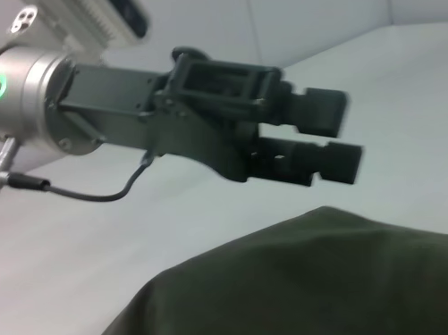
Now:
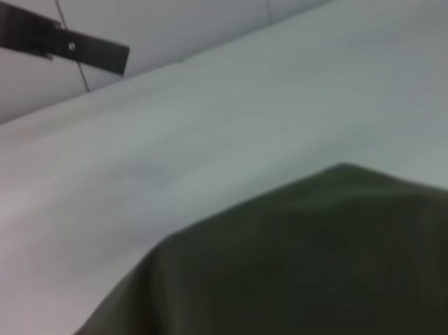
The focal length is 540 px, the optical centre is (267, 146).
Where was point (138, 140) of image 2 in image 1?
[136, 194]
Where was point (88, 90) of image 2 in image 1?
hidden
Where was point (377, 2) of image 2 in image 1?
[367, 52]
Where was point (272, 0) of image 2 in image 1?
[266, 53]
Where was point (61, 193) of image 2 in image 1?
[61, 249]
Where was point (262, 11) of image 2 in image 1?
[256, 63]
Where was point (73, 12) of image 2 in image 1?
hidden
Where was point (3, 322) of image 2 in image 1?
out of view
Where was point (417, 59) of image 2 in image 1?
[404, 109]
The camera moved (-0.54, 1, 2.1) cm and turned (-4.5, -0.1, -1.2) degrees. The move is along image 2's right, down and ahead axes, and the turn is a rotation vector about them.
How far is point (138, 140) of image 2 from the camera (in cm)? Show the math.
In image 1: (136, 194)
Lens distortion: small
Corrected for the turn = (136, 194) rotated by (4.5, 0.1, 1.2) degrees = (137, 149)
Disparity in y = 149 − 140 = 9 px, too small to triangulate
Depth by eye ≈ 61.6 cm
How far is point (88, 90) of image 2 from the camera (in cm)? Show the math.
In image 1: hidden, so can't triangulate
Depth by eye ≈ 84.6 cm
